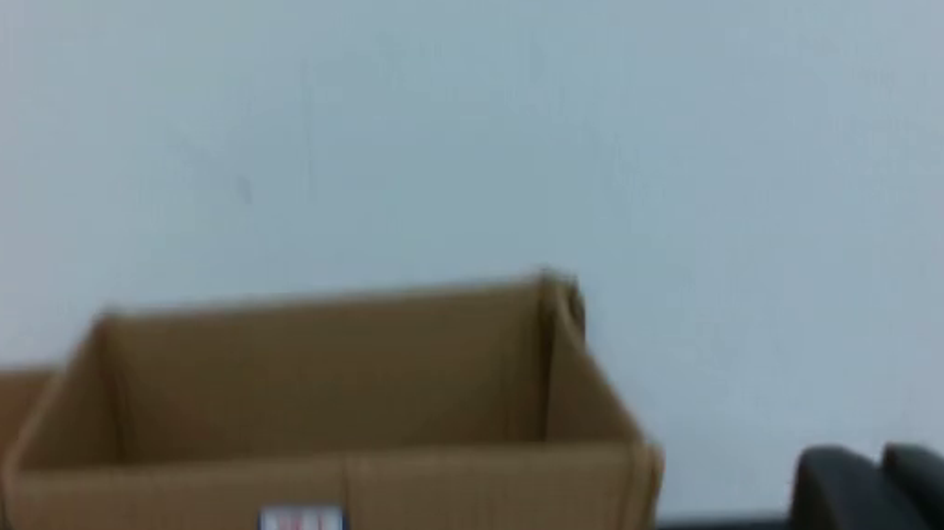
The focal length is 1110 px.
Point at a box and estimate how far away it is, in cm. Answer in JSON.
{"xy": [424, 460], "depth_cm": 48.2}
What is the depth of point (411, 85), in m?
0.621
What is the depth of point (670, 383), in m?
0.705
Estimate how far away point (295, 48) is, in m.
0.611
